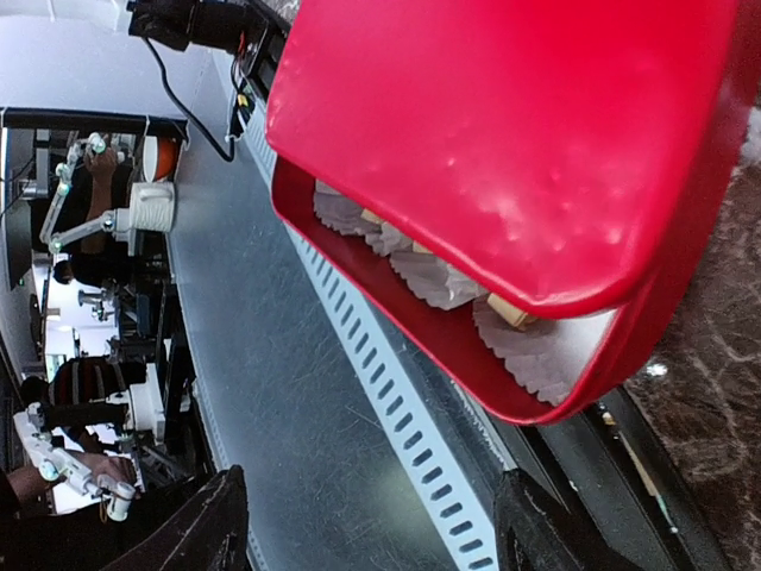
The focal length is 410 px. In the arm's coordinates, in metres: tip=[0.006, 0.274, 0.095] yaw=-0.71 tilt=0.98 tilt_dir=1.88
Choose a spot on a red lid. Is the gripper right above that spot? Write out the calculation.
Red lid: pixel (524, 136)
Spot straight below the gripper: (543, 415)
Error right in the image ≈ 0.033 m (as if seen from straight overhead; perspective puts the point's pixel left of the landing spot)
Error up in the image ≈ 0.083 m
Image right, in the arm's axes = (cos(yaw), sin(yaw)) = (cos(-0.71), sin(-0.71)) = (0.758, -0.652)
Image up, in the arm's axes = (-sin(yaw), cos(yaw)) = (0.652, 0.758)
Move = error right * image right + error up * image up = 0.033 * (0.758, -0.652) + 0.083 * (0.652, 0.758) = (0.079, 0.041) m
Target = tip + move = (0.006, 0.274) + (0.079, 0.041) = (0.085, 0.315) m
Length of the move = sqrt(0.079^2 + 0.041^2) = 0.089 m
Lined up (within 0.02 m)? 0.089 >= 0.02, so no
